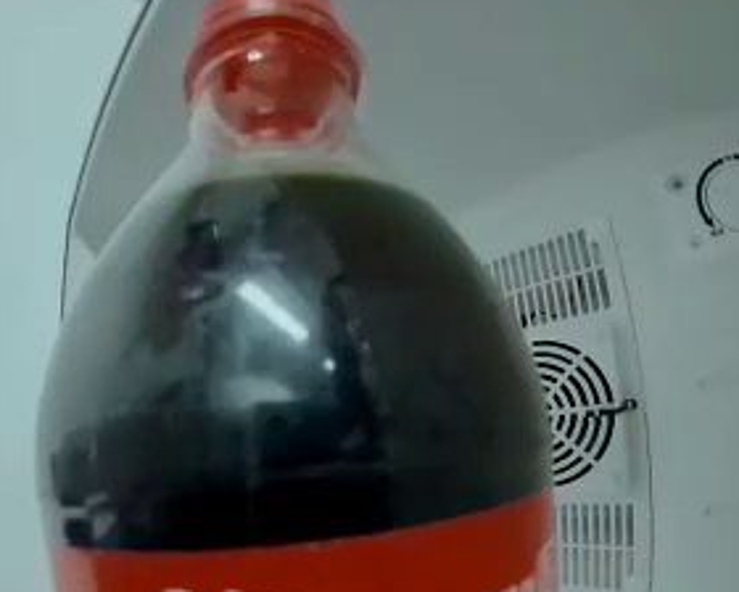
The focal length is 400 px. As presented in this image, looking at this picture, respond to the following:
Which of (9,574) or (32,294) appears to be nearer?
(9,574)

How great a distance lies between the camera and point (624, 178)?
0.687 ft

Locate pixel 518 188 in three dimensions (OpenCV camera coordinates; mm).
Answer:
(90, -68, 248)

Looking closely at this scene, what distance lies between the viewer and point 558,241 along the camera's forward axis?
0.756ft

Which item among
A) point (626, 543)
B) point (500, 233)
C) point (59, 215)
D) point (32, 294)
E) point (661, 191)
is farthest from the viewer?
point (59, 215)

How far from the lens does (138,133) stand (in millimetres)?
182

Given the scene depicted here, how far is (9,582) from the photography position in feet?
1.081

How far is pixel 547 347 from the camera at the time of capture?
218 millimetres

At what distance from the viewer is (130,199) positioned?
0.221 meters

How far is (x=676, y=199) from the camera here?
0.188m

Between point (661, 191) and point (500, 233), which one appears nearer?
point (661, 191)

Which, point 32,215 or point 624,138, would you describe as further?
point 32,215

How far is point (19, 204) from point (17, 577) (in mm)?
587

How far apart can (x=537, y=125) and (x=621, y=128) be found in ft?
0.151

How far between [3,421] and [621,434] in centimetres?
70.3

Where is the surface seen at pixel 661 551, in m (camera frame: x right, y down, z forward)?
(0.152, 0.114, 0.149)

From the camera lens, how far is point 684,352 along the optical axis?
171 millimetres

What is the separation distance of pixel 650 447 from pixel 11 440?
712mm

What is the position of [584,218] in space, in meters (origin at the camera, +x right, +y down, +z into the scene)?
(0.119, -0.048, 0.222)

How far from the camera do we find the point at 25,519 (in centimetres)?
38.8

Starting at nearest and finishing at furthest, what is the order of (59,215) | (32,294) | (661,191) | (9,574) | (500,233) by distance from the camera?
(661,191) → (500,233) → (9,574) → (32,294) → (59,215)

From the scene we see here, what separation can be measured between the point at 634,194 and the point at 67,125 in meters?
0.861

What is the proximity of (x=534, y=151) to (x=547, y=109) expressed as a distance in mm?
31
